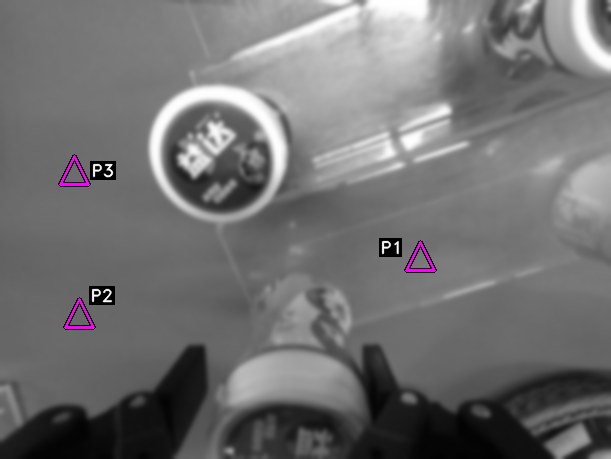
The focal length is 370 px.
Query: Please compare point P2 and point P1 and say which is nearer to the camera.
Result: Point P1.
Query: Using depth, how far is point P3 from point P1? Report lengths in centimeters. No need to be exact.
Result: 31cm or so.
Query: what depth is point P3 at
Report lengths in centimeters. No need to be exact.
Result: Somewhere near 32cm.
